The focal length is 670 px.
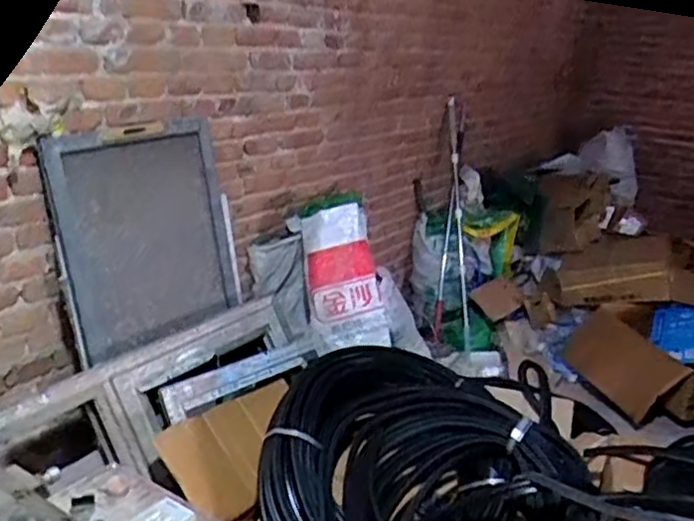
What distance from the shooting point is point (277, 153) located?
7.843 feet

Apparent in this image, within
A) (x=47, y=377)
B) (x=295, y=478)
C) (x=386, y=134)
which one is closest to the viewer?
(x=295, y=478)

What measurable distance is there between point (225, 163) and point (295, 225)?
0.345 meters

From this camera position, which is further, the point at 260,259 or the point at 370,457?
the point at 260,259

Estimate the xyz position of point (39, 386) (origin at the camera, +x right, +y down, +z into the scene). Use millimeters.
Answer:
(-811, 331, 1753)

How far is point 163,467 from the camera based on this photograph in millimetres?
1559

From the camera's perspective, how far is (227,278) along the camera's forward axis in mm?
2089

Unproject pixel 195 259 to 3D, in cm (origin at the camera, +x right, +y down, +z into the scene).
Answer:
(-45.3, -0.4, 198.6)

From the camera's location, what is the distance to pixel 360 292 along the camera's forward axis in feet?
7.407

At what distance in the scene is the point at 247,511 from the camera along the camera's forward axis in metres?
1.610

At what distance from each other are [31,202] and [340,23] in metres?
1.356

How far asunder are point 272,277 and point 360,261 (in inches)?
14.06

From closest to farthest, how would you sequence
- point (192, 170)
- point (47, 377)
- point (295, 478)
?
point (295, 478)
point (47, 377)
point (192, 170)

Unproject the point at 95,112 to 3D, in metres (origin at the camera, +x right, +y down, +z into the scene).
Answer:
(-0.638, -0.375, 1.690)

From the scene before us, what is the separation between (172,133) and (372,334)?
2.988ft

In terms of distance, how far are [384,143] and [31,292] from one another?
1551mm

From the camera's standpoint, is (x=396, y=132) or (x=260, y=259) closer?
(x=260, y=259)

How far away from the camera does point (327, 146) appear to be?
270.7cm

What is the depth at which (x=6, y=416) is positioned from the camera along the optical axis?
1.416m

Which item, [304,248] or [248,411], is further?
[304,248]

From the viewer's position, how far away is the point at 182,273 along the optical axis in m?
1.939

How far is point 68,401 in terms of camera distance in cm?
153.5

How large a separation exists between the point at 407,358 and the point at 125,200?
0.865 m
